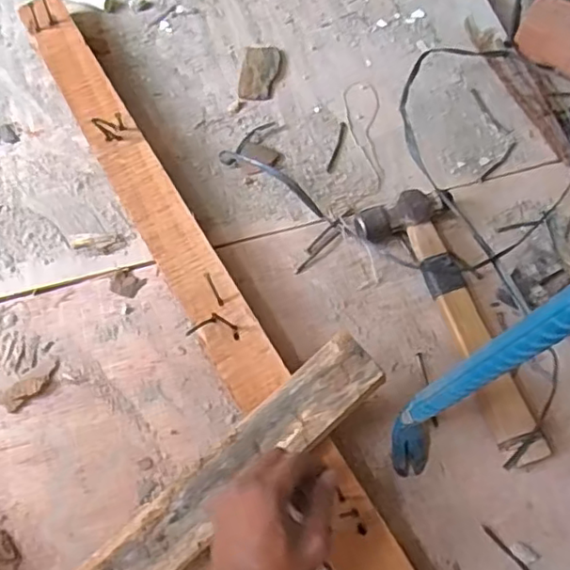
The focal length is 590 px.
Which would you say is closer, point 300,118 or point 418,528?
point 418,528

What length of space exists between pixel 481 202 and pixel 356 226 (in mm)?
150

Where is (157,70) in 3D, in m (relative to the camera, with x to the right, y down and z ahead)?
(-0.165, -0.278, 0.768)

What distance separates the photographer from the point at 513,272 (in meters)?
0.634

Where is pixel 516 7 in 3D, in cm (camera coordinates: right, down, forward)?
(31.4, -37.6, 80.4)

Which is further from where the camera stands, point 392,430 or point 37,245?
point 37,245

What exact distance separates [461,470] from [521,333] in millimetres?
254

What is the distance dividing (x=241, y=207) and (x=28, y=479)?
354mm

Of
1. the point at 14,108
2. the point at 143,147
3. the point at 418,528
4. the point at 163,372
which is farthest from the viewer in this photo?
the point at 14,108

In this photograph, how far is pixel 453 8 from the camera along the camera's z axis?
789mm

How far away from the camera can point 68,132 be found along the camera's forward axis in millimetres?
729

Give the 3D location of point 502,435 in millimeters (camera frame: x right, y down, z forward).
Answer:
(204, 141, 555)

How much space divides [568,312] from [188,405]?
15.19 inches

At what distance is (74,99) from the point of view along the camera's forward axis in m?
0.698

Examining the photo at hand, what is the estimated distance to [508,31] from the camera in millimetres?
778

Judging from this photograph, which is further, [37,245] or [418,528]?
[37,245]

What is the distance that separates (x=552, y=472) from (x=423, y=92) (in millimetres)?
462

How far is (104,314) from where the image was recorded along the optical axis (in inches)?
24.91

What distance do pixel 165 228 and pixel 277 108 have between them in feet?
0.744

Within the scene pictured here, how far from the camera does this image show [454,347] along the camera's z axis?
0.606 meters

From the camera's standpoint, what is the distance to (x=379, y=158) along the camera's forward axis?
706 mm

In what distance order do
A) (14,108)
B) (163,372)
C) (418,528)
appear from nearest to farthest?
(418,528) → (163,372) → (14,108)

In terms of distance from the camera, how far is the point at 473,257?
2.121 ft
